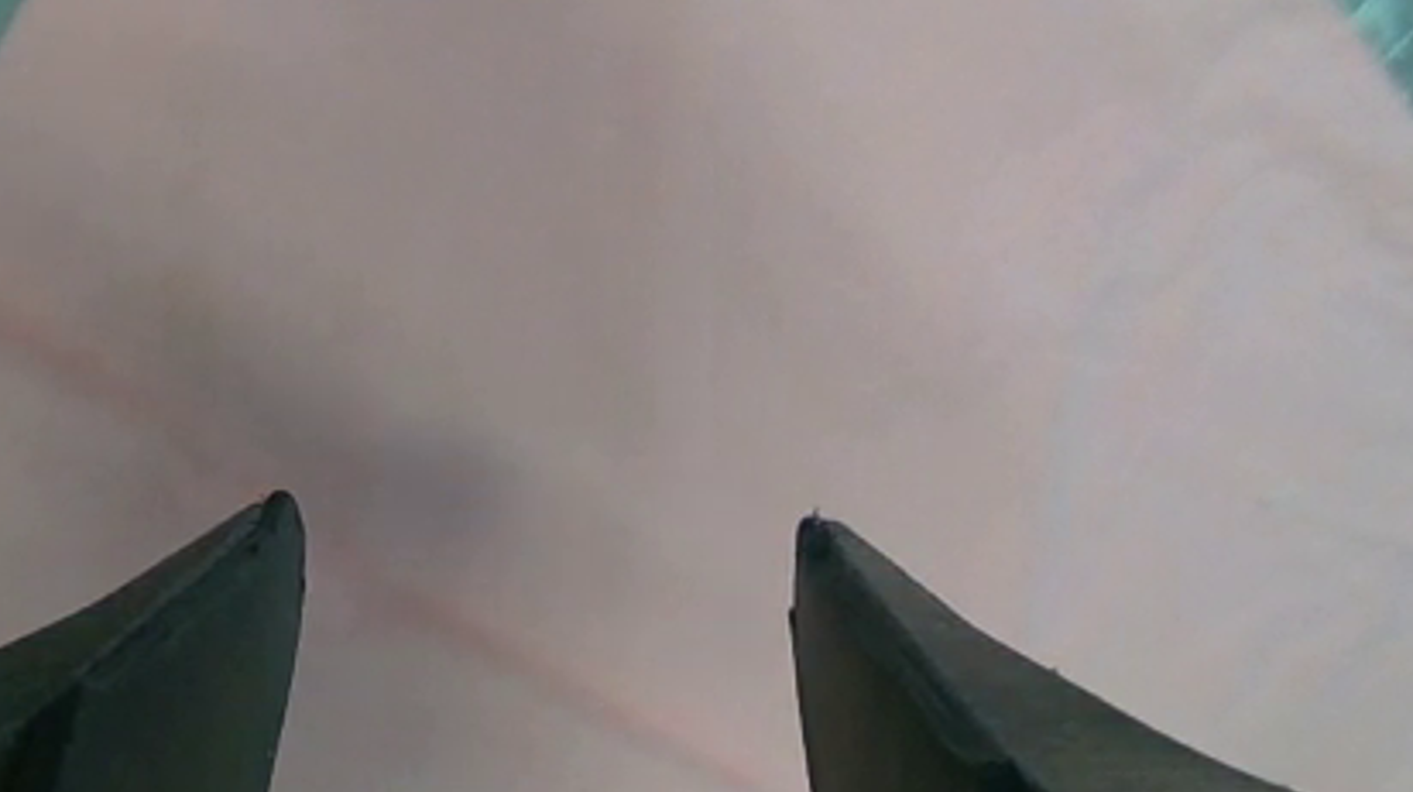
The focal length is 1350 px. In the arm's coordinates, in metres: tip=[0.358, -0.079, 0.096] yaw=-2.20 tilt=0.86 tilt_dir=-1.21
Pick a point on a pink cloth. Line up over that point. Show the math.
Pink cloth: pixel (639, 66)
Going straight down, the gripper lands at: (291, 405)
Gap right in the image ≈ 0.064 m
Gap up in the image ≈ 0.055 m
Image right, in the arm's axes = (cos(yaw), sin(yaw)) = (cos(-2.20), sin(-2.20)) = (-0.589, -0.808)
Image up, in the arm's axes = (-sin(yaw), cos(yaw)) = (0.808, -0.589)
Move = gap right × image right + gap up × image up = 0.064 × (-0.589, -0.808) + 0.055 × (0.808, -0.589) = (0.007, -0.084) m
New position = tip + move = (0.358, -0.079) + (0.007, -0.084) = (0.365, -0.163) m
Distance to move = √(0.007² + (-0.084)²) = 0.084 m
Lined up before moving (within 0.02 m)? 0.084 ≥ 0.02, so no
